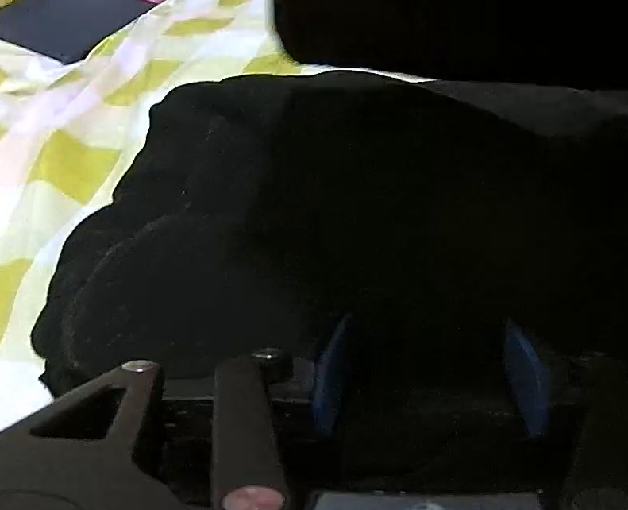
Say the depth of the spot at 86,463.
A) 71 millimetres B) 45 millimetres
A
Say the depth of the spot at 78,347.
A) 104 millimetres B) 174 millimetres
B
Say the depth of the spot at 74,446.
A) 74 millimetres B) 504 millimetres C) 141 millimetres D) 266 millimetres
A
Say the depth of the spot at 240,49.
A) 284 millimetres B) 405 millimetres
B
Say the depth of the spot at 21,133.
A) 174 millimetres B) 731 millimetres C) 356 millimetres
C
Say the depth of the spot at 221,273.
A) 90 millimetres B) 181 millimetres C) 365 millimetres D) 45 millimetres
B
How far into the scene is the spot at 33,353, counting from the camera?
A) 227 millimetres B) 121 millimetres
A
